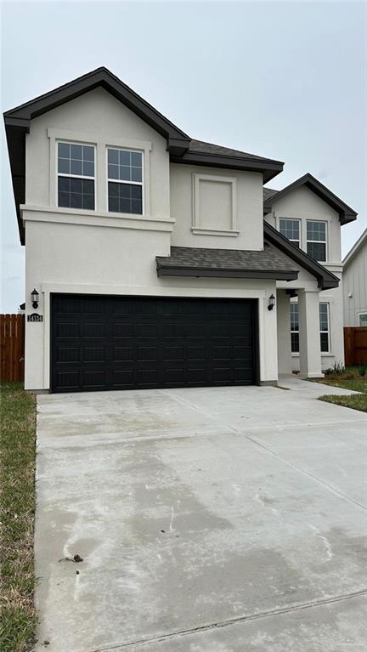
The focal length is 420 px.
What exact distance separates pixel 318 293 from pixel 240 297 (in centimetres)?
355

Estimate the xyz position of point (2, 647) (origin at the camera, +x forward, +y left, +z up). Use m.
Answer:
(2.10, 0.90, -1.59)

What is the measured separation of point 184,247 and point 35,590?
407 inches

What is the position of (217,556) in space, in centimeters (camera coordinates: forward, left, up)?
(301, -24, -164)

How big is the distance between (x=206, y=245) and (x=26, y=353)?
229 inches

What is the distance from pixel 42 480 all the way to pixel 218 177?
33.7ft

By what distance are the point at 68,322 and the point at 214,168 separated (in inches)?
243

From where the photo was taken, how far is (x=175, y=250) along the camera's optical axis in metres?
11.8

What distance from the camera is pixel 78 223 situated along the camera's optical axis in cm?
1064

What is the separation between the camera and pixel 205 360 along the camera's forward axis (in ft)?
38.1

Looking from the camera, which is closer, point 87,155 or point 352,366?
point 87,155

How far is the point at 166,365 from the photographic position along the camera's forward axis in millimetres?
11266

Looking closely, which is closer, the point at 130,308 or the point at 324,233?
the point at 130,308

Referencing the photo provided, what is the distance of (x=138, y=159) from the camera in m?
11.3

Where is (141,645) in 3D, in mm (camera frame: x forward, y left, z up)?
(2145, 213, -1621)

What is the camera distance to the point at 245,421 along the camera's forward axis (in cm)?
730

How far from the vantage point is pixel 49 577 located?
272cm

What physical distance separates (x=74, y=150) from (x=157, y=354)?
5.66m

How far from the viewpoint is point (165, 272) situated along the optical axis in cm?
1087

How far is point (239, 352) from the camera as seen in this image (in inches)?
469

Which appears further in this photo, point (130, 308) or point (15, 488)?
point (130, 308)

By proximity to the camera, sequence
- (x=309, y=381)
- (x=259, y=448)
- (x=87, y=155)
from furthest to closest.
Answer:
(x=309, y=381) → (x=87, y=155) → (x=259, y=448)

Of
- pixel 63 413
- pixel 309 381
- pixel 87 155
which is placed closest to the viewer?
pixel 63 413
